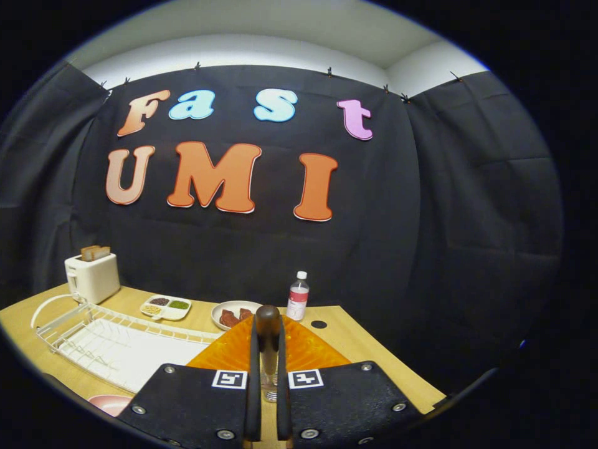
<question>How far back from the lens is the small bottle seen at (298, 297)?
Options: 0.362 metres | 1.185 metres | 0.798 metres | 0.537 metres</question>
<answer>0.537 metres</answer>
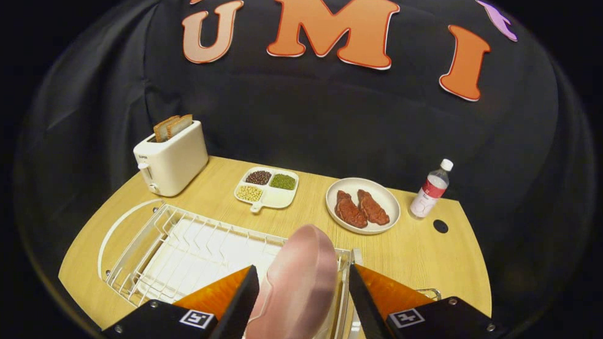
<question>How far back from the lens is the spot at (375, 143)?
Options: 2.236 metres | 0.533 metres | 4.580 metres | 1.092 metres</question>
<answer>0.533 metres</answer>
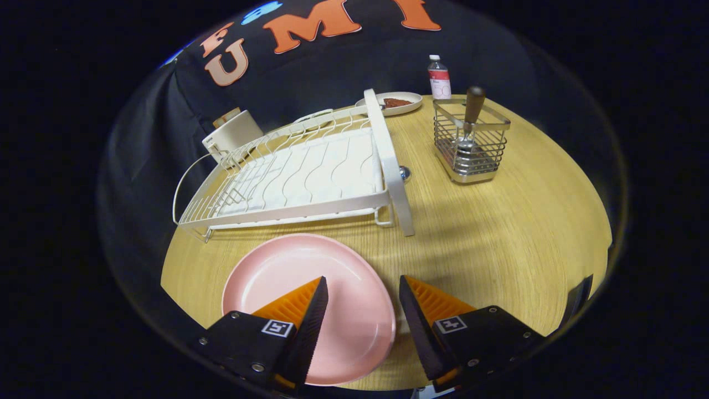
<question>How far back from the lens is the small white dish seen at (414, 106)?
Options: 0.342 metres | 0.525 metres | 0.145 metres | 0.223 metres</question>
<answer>0.342 metres</answer>
